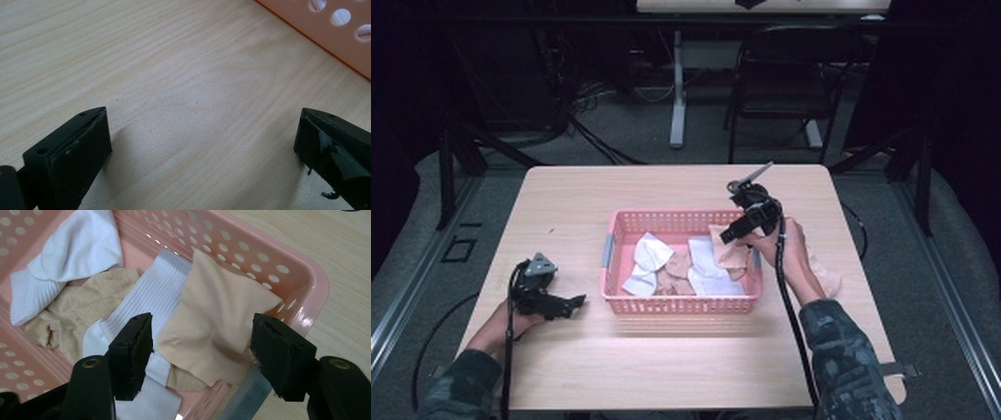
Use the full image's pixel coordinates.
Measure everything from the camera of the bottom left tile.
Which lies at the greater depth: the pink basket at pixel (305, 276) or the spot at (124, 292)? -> spot at (124, 292)
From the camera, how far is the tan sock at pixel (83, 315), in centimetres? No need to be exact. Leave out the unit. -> 19
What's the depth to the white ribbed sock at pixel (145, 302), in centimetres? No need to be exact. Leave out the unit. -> 18
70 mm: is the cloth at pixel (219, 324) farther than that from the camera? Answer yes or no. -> yes
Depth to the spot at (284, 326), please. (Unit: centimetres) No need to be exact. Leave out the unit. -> 8
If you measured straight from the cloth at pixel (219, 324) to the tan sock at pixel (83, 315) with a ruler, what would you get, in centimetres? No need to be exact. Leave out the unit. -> 13
